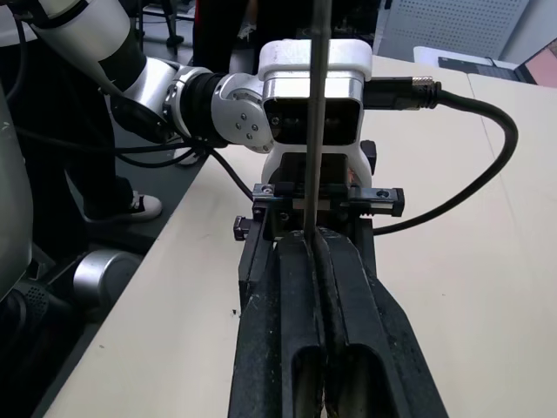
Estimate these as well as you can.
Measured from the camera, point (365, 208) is 6.4 in away.
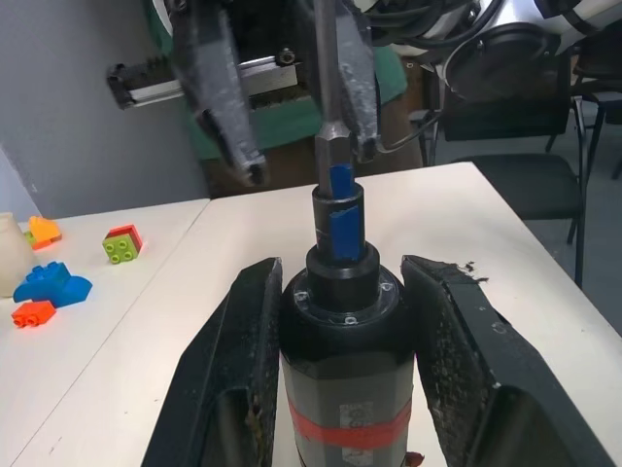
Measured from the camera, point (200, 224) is 21.2 in away.
